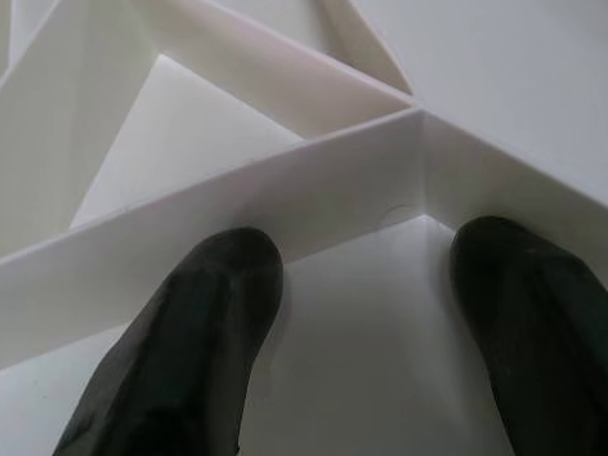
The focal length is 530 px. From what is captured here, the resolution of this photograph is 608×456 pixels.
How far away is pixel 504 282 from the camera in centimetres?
7.7

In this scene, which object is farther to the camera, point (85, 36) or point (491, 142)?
point (85, 36)

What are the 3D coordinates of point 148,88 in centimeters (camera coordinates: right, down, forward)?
(-3.9, -3.5, 13.2)

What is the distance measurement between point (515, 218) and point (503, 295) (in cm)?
1.9

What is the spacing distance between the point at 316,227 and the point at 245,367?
0.106 feet

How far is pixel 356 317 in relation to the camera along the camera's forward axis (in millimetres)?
105

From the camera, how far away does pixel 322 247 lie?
109mm

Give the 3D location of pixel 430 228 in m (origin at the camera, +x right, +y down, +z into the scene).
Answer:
(0.026, 0.000, 0.107)

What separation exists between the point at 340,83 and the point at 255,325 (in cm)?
4.6

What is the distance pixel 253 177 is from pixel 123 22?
0.206ft

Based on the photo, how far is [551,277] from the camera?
0.070 m

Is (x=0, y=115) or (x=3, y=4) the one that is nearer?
(x=0, y=115)

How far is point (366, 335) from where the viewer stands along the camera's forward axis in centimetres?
10.3

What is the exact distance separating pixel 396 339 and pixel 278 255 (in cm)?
3.0

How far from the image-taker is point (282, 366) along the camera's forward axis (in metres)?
0.103

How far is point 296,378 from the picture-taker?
10.2 centimetres

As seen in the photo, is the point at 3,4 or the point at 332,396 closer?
the point at 332,396

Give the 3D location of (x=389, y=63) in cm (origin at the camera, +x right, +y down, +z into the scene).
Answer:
(1.6, -3.2, 9.9)

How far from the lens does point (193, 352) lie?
0.064m

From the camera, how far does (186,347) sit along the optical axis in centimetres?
6.4

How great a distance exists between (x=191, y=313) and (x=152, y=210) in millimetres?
25
